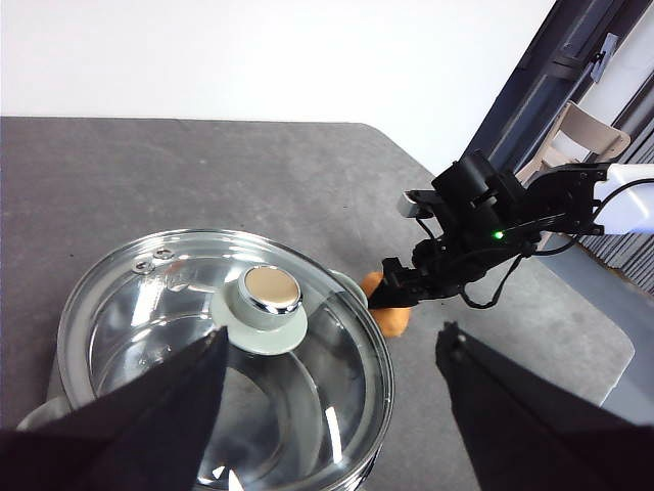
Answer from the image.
Input: How far is the spot at pixel (178, 398) from me, looking through this camera in inches?
Output: Around 3.8in
Input: So is the spot at pixel (300, 457) further from the camera than 8in, would you say?
Output: Yes
Input: Does the spot at pixel (140, 62) lie farther from the camera than the spot at pixel (183, 233)?
Output: Yes
Input: Which of these is closer to the viewer: the spot at pixel (225, 401) or the spot at pixel (468, 121)?
Output: The spot at pixel (225, 401)
Input: What's the range from the camera to the spot at pixel (34, 114) in inches?
Output: Around 26.2in
Input: Q: distance between the spot at pixel (225, 401) and the spot at pixel (300, 457) in inches?
Output: Around 3.4in
